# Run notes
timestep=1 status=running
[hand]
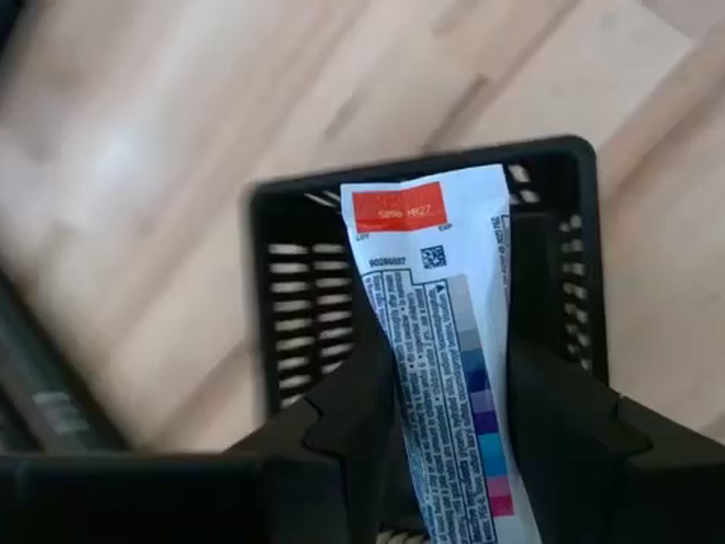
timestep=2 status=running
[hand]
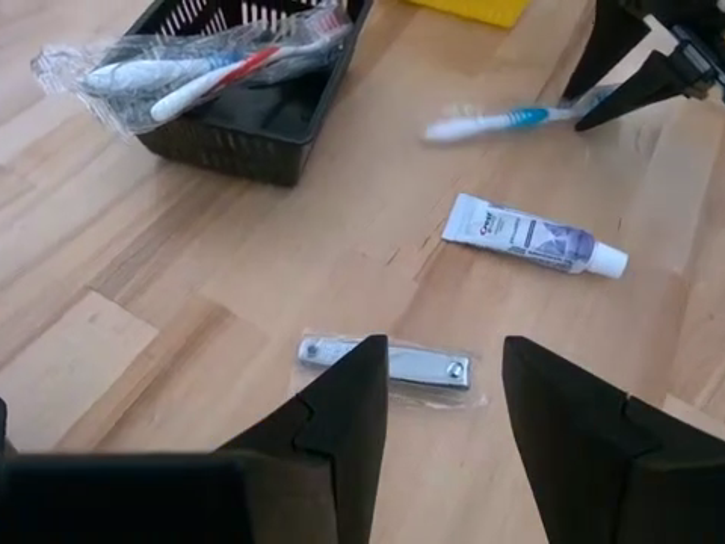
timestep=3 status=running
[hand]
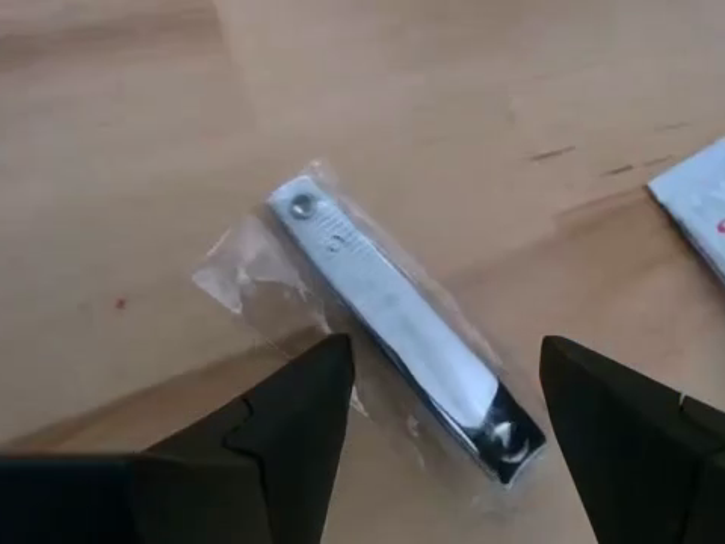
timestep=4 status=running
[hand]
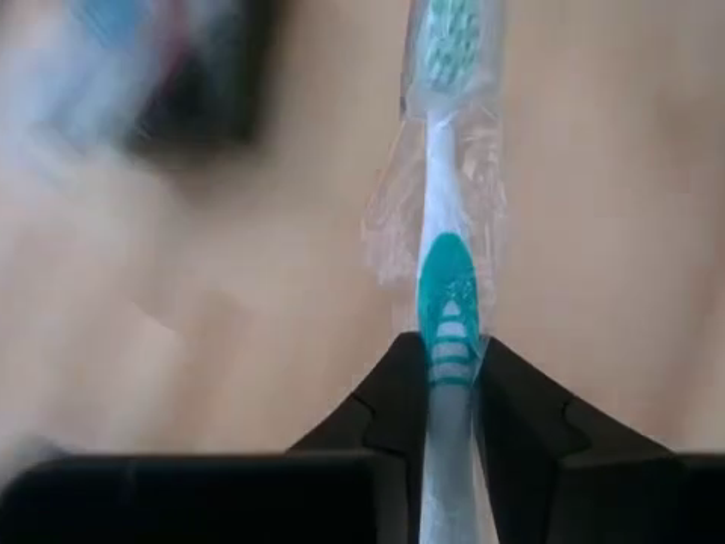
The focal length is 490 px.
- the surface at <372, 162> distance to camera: 23.4 cm
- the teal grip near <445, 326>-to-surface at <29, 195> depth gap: 21.0 cm
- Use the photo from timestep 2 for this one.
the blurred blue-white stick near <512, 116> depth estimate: 32.9 cm
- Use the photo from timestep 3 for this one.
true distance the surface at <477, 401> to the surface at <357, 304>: 3.3 cm
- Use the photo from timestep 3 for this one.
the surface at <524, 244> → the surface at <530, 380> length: 3.5 cm
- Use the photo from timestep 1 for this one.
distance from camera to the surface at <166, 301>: 25.8 cm
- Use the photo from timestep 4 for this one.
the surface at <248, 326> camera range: 23.9 cm
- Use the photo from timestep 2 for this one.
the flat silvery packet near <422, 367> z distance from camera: 22.2 cm
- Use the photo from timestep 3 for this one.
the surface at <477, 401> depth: 10.1 cm
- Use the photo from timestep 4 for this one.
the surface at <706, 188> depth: 18.1 cm
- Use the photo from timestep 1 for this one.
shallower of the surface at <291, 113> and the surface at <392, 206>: the surface at <392, 206>
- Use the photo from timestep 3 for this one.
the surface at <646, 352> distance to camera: 12.7 cm
